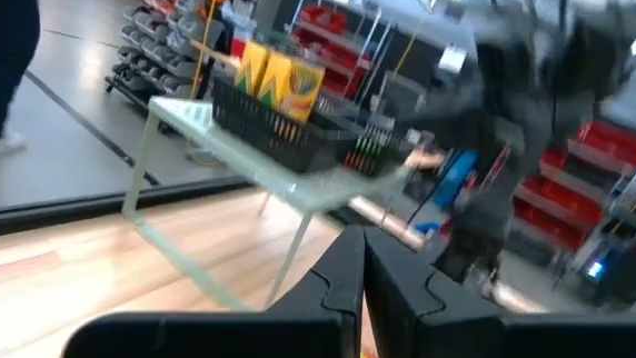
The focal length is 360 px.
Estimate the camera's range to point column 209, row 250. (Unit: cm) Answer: 45.3 cm
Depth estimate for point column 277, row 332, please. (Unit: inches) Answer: 1.4 in
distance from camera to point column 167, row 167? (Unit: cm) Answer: 235.7 cm
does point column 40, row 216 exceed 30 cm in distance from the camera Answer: yes
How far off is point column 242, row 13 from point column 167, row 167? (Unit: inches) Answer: 50.9 in
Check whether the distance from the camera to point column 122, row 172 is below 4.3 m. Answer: yes
